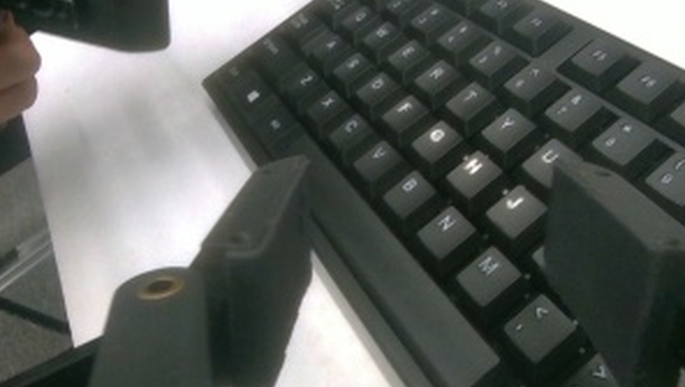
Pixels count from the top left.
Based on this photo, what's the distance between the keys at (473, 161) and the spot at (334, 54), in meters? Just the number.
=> 0.086
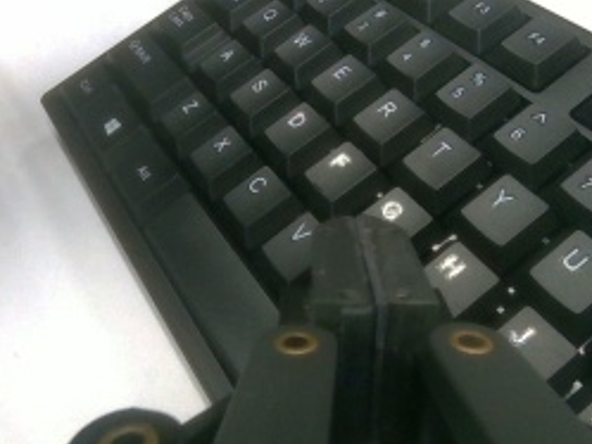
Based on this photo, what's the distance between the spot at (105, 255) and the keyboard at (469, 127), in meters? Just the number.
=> 0.108
